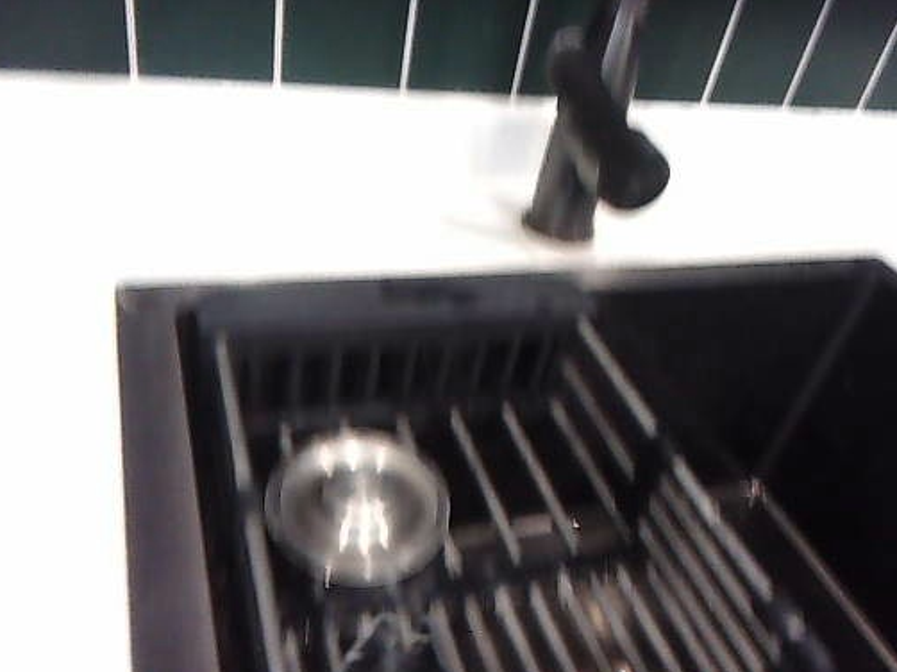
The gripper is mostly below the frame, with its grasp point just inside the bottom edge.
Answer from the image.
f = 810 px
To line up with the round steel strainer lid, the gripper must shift left.
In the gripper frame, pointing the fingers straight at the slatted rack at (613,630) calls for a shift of 6.7 cm right and 22.1 cm down.
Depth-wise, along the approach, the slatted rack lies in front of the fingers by 19.3 cm.
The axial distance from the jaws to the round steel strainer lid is 22.2 cm.
